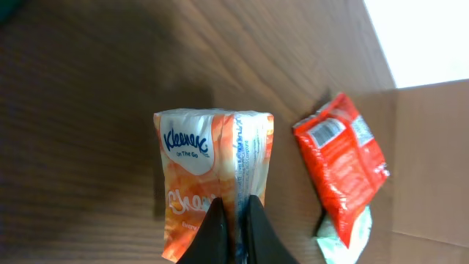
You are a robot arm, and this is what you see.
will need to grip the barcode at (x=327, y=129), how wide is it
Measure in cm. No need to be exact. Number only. 2
